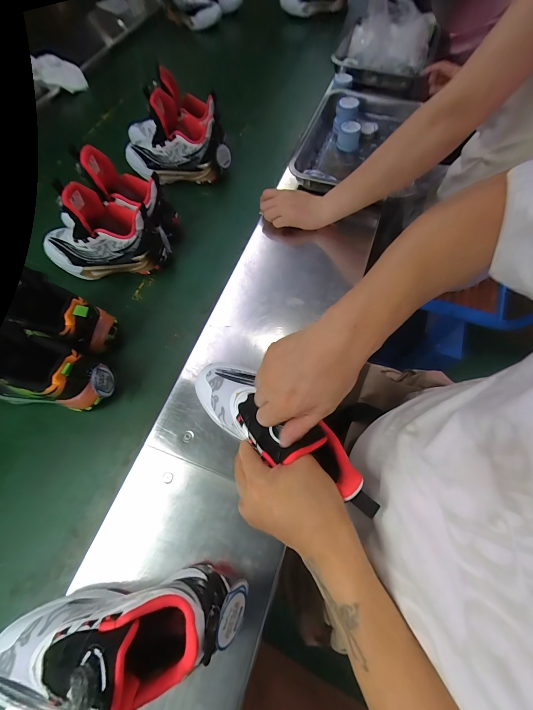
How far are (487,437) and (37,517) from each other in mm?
573

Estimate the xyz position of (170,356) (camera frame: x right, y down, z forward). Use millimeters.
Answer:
(-173, 3, 510)

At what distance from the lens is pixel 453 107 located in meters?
0.375

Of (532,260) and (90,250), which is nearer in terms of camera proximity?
(532,260)

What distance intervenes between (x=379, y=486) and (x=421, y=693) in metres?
0.145

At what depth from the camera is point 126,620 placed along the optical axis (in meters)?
0.249

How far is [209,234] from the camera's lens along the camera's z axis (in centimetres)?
63.8

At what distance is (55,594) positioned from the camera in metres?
0.361

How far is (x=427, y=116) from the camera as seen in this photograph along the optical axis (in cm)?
38.3

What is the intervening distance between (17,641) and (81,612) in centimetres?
6.7

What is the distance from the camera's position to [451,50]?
3.294 ft

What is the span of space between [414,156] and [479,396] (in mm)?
367

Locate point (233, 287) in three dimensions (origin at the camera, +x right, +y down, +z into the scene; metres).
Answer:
(-0.060, -0.125, 0.520)

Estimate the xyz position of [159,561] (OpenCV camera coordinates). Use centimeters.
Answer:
(-13.4, 25.8, 35.3)

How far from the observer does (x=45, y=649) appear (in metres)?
0.268

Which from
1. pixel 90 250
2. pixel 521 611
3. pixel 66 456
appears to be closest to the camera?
pixel 521 611

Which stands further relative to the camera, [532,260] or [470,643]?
[532,260]

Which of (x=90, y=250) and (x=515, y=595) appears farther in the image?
(x=90, y=250)

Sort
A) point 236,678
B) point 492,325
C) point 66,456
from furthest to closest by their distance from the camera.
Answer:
1. point 492,325
2. point 66,456
3. point 236,678

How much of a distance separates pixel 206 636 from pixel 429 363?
0.935 m

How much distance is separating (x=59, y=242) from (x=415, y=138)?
64.3 centimetres

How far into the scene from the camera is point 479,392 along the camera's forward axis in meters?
0.292

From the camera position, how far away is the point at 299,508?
0.263 meters
